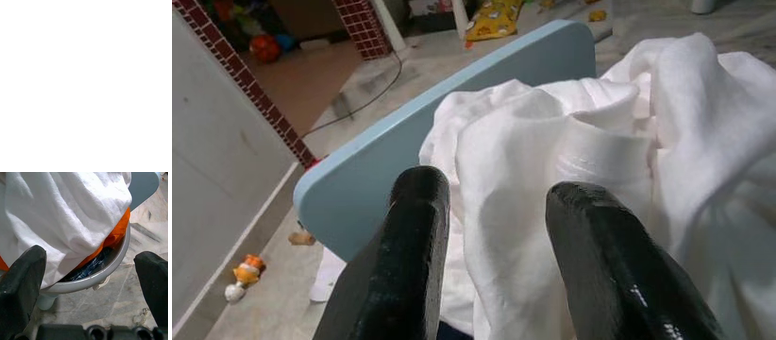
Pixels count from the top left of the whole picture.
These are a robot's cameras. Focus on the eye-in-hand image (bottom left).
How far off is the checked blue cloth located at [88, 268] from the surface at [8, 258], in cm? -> 13.3 cm
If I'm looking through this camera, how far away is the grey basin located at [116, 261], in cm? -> 26.2 cm
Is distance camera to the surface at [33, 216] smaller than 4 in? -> no
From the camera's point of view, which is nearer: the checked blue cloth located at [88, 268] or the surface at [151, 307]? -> the surface at [151, 307]
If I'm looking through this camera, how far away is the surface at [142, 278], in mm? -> 97 mm
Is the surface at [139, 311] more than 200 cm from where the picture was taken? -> no
